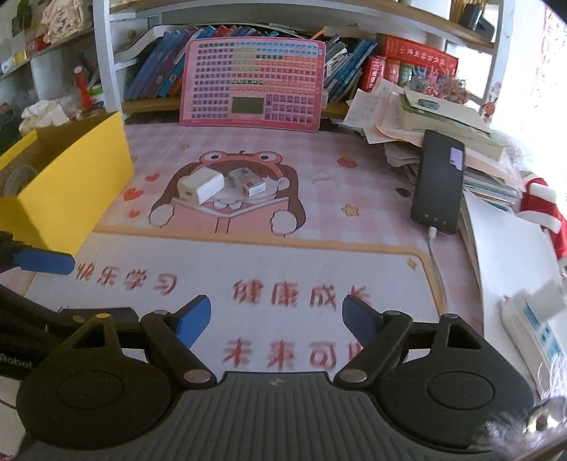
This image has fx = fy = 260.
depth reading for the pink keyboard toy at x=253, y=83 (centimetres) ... 50.7
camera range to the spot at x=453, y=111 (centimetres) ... 37.5
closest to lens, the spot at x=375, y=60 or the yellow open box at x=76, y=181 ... yellow open box at x=76, y=181
